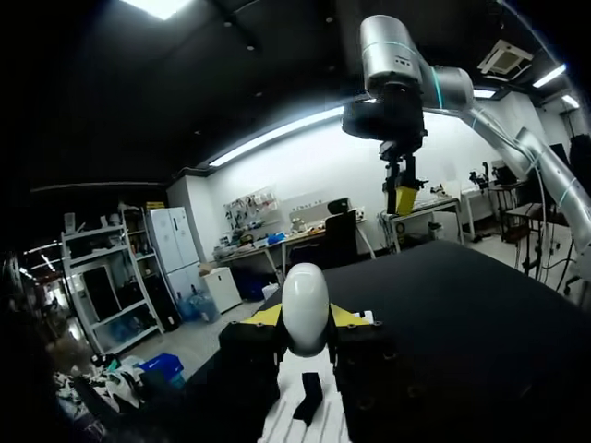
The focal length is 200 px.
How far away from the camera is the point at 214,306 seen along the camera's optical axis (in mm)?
2358

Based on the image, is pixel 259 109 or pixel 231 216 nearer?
pixel 259 109

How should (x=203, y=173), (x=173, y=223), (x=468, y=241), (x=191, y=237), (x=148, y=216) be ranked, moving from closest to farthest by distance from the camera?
(x=468, y=241)
(x=148, y=216)
(x=173, y=223)
(x=191, y=237)
(x=203, y=173)

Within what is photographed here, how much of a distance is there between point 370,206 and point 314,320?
10.103 ft

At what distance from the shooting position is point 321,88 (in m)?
2.591

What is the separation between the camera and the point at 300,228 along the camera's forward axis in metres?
3.262

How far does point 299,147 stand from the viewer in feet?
10.533

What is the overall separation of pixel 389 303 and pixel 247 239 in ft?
11.164

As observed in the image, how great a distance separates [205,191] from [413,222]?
4.001 m

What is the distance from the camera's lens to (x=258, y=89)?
2481 millimetres

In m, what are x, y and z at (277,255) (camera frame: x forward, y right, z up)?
(3.161, -0.519, -0.373)

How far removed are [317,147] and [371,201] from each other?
4.287ft

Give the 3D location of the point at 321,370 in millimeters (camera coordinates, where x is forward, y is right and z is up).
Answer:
(235, 19, -204)

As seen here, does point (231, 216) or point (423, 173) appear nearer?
point (423, 173)

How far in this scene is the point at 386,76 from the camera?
19.0 centimetres

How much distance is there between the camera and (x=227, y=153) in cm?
300.5

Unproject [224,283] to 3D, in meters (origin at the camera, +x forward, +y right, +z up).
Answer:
(2.632, -1.248, -0.761)

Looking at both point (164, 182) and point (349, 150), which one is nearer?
point (349, 150)

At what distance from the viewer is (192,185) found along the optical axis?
3372mm

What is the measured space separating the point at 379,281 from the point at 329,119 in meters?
3.277

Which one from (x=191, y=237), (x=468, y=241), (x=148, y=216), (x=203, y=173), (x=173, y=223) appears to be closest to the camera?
(x=468, y=241)

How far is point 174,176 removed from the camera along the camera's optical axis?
10.653 feet

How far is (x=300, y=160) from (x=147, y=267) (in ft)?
10.563
